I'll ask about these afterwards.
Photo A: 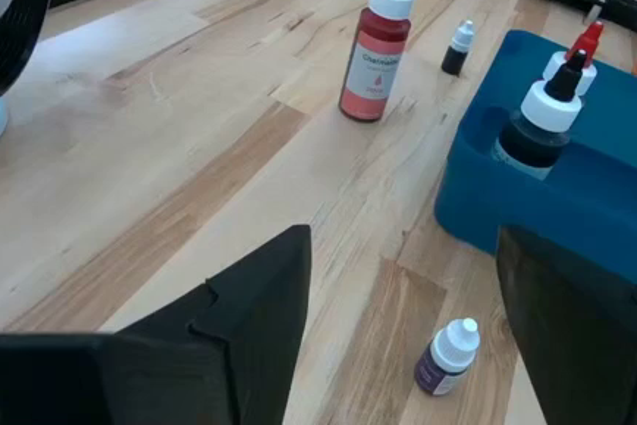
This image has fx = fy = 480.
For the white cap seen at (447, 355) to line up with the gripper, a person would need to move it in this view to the left.
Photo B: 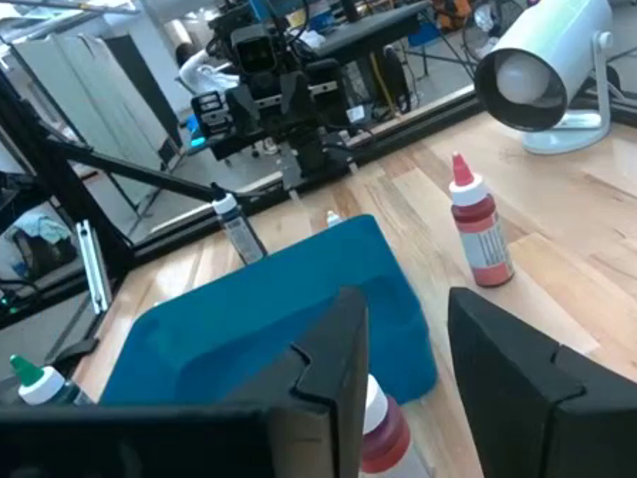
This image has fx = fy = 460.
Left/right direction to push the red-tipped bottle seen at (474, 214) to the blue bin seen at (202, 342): left.
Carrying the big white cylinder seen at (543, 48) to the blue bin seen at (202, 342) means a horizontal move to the left in the frame.
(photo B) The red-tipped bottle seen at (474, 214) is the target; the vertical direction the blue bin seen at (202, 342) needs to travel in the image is up.
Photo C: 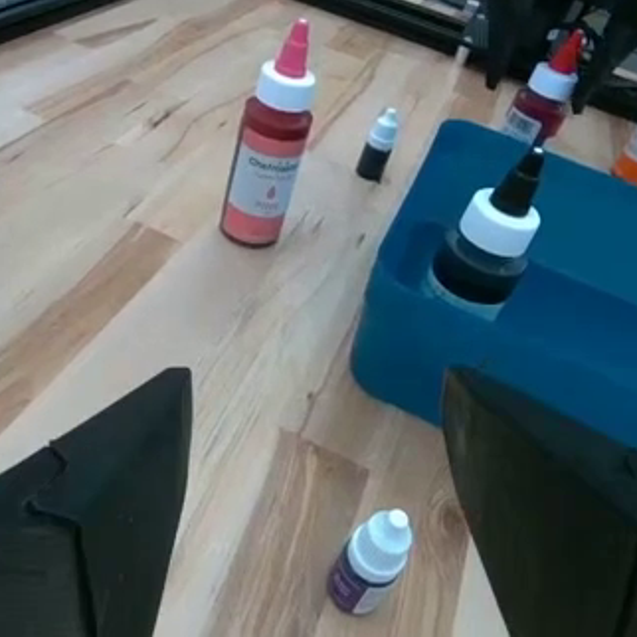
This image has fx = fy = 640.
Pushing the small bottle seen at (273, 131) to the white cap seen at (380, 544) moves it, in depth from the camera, closer
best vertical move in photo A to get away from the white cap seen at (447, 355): up
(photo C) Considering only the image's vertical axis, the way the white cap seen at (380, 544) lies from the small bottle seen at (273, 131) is down.
